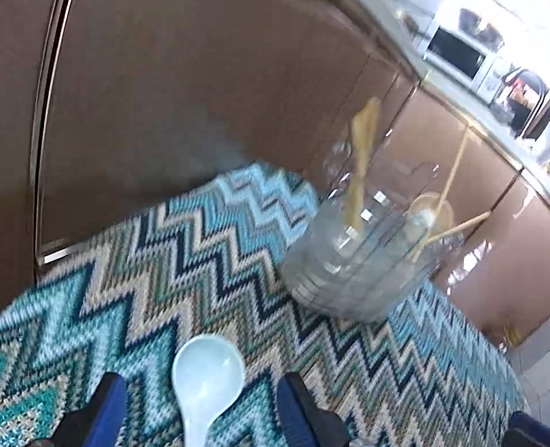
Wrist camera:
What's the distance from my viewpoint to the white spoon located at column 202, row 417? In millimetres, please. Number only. 188
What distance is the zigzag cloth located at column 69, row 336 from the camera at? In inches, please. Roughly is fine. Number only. 7
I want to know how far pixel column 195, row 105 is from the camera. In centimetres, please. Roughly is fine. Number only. 33
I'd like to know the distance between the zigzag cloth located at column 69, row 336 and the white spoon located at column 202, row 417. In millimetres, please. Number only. 101
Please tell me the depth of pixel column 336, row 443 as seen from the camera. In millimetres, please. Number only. 78
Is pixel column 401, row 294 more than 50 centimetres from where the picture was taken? No
